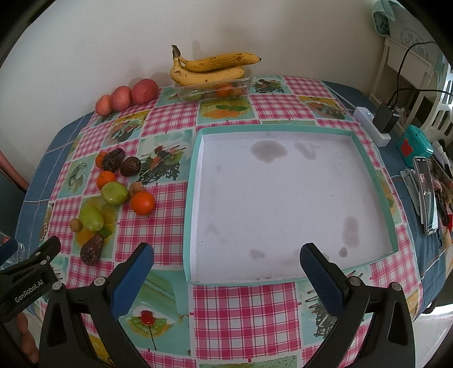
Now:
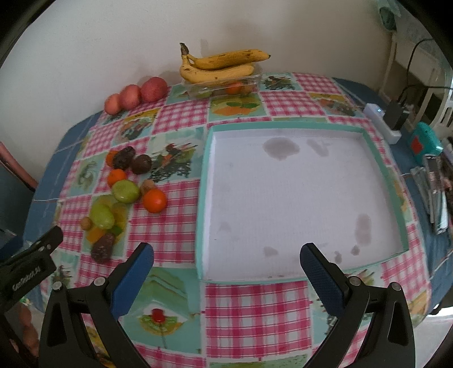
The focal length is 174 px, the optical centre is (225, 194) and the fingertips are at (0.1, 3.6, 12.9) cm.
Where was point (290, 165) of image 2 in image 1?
[278, 168]
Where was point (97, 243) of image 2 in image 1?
[86, 245]
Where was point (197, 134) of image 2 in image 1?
[186, 137]
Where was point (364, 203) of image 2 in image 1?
[352, 205]
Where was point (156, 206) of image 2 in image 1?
[144, 208]
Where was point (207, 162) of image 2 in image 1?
[195, 165]
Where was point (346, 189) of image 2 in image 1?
[334, 191]
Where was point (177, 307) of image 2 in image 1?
[166, 309]
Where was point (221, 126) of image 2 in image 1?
[210, 129]
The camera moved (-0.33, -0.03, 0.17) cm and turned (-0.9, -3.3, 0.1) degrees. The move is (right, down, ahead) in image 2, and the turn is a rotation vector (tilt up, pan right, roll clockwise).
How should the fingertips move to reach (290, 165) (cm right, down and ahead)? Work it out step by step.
Same point in image 1: (278, 168)
Lens distortion: small
Without the rotation = (278, 168) rotated by (0.9, 3.3, -0.1) degrees = (289, 165)
Disparity in x = 289 - 290 = -1 px, too small to triangulate
Depth: about 24.8 cm
Right of the camera: about 9.7 cm
Down from the camera: about -4.4 cm
From the fingertips = (right, down, depth) - fingertips = (9.7, -4.4, 24.8) - (0.1, 3.6, 12.9) = (9.6, -8.0, 11.9) cm
Between the fingers? no
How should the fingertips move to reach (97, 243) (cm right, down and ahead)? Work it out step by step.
Same point in image 1: (86, 245)
Lens distortion: too large to triangulate
Depth: about 20.3 cm
Right of the camera: about -19.5 cm
Down from the camera: about 7.5 cm
From the fingertips = (right, down, depth) - fingertips = (-19.5, 7.5, 20.3) - (0.1, 3.6, 12.9) = (-19.6, 3.9, 7.4) cm
Between the fingers? no
